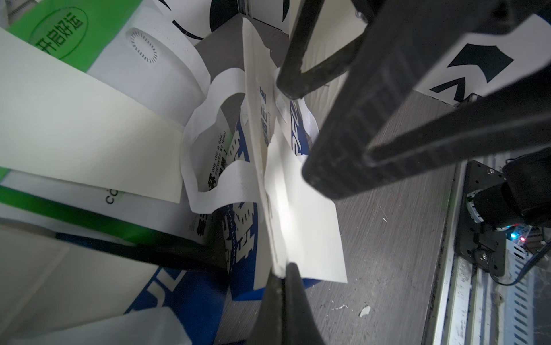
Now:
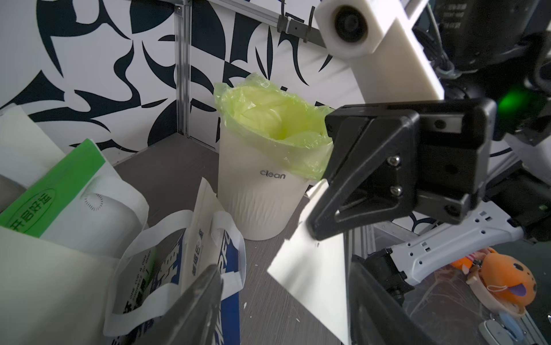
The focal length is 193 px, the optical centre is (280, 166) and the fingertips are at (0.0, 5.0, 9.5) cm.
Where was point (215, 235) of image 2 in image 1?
[280, 103]
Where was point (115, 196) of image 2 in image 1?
[164, 41]
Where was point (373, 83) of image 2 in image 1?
out of view
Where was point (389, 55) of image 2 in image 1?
out of view
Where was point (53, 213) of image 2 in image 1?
[94, 46]
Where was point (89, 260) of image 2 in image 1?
[152, 118]
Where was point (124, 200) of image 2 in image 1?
[178, 51]
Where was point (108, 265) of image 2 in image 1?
[175, 128]
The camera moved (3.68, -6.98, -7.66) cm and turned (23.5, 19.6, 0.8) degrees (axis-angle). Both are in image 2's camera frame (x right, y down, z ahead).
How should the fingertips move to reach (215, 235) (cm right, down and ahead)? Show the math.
Same point in image 1: (280, 103)
Lens distortion: small, but non-square pixels can throw off triangulation
Depth ≈ 25.9 cm
Right of the camera ≈ -8.8 cm
Down from the camera ≈ 8.7 cm
Offset = (right, down, depth) - fingertips = (-8.8, 8.7, 25.9) - (0.0, 5.0, 9.5) = (-8.8, 3.7, 16.4) cm
If I closed now, would that point be between the fingertips? no
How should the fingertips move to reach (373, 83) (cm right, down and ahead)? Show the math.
Same point in image 1: out of view, so can't triangulate
Depth ≈ 13.6 cm
Right of the camera ≈ 6.5 cm
Down from the camera ≈ -5.5 cm
Offset = (right, down, depth) - fingertips = (6.5, -5.5, 13.6) - (0.0, 5.0, 9.5) = (6.5, -10.5, 4.1) cm
If I closed now, would that point be between the fingertips? no
